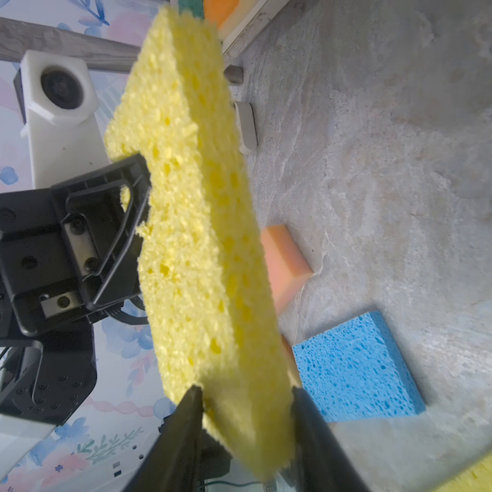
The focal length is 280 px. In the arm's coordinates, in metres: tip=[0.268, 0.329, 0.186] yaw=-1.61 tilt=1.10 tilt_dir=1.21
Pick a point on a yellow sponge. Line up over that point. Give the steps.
Yellow sponge: at (201, 270)
Going straight down, the gripper lands at: (242, 403)
Gap right in the image ≈ 0.000 m
Gap up in the image ≈ 0.046 m
Image right, in the arm's axes = (cos(yaw), sin(yaw)) = (cos(-1.61), sin(-1.61)) = (-0.039, -0.999)
Image up, in the arm's axes = (-sin(yaw), cos(yaw)) = (0.999, -0.039)
Move = gap right · image right + gap up · image up = 0.000 · (-0.039, -0.999) + 0.046 · (0.999, -0.039) = (0.046, -0.002) m
New position = tip + move = (0.268, 0.329) + (0.046, -0.002) = (0.314, 0.327) m
Distance to move = √(0.046² + (-0.002)²) = 0.046 m
Already lined up (within 0.02 m)? 0.046 ≥ 0.02, so no
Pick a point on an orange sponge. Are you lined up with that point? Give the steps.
Orange sponge: at (286, 263)
Going straight down, the gripper lands at: (242, 403)
Gap right in the image ≈ -0.158 m, after correcting for the viewing angle (in raw pixels, the point is right of the landing spot)
Gap up in the image ≈ -0.005 m, after correcting for the viewing angle (in raw pixels, the point is above the landing spot)
Image right, in the arm's axes = (cos(yaw), sin(yaw)) = (cos(-1.61), sin(-1.61)) = (-0.039, -0.999)
Image up, in the arm's axes = (-sin(yaw), cos(yaw)) = (0.999, -0.039)
Move = gap right · image right + gap up · image up = -0.158 · (-0.039, -0.999) + (-0.005) · (0.999, -0.039) = (0.001, 0.158) m
New position = tip + move = (0.268, 0.329) + (0.001, 0.158) = (0.269, 0.487) m
Distance to move = √(0.001² + 0.158²) = 0.158 m
Lined up (within 0.02 m)? 0.158 ≥ 0.02, so no
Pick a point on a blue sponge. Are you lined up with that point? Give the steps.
Blue sponge: at (357, 381)
Going straight down, the gripper lands at: (242, 403)
Gap right in the image ≈ -0.071 m, after correcting for the viewing angle (in raw pixels, the point is right of the landing spot)
Gap up in the image ≈ -0.089 m, after correcting for the viewing angle (in raw pixels, the point is above the landing spot)
Image right, in the arm's axes = (cos(yaw), sin(yaw)) = (cos(-1.61), sin(-1.61)) = (-0.039, -0.999)
Image up, in the arm's axes = (-sin(yaw), cos(yaw)) = (0.999, -0.039)
Move = gap right · image right + gap up · image up = -0.071 · (-0.039, -0.999) + (-0.089) · (0.999, -0.039) = (-0.086, 0.074) m
New position = tip + move = (0.268, 0.329) + (-0.086, 0.074) = (0.182, 0.403) m
Distance to move = √((-0.086)² + 0.074²) = 0.113 m
Lined up (within 0.02 m)? 0.113 ≥ 0.02, so no
